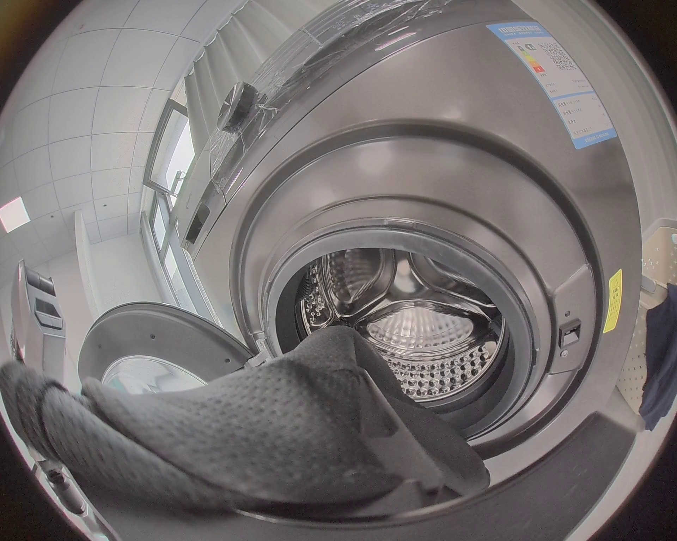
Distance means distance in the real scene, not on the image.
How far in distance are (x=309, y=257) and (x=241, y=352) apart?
0.209m

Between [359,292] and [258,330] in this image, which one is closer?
[258,330]

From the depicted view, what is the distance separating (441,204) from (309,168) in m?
0.108

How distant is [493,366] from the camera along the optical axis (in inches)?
6.92

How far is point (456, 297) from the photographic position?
381 mm

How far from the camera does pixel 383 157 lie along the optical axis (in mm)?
116

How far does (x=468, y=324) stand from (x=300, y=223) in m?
0.454

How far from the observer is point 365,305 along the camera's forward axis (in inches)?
19.66

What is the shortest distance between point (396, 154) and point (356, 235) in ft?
0.218

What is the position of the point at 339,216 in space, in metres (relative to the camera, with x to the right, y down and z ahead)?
(0.000, -0.045, 0.150)

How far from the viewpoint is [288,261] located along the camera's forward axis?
0.182 metres

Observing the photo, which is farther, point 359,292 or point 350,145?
point 359,292

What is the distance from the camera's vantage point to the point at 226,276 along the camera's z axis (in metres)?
0.250

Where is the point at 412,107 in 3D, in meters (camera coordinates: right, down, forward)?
(0.048, -0.106, 0.089)

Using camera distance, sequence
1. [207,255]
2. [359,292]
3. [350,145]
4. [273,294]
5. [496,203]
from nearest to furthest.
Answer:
[496,203] < [350,145] < [273,294] < [207,255] < [359,292]

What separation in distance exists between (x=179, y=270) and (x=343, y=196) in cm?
287.9

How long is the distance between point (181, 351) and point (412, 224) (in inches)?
13.35

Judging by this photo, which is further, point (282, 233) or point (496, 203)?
point (282, 233)

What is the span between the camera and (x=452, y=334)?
407mm

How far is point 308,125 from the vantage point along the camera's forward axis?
122 millimetres

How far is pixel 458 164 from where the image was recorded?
3.75 inches

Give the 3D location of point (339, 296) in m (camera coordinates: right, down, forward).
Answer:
(0.000, 0.078, 0.541)

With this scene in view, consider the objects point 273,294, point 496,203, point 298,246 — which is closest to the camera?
point 496,203
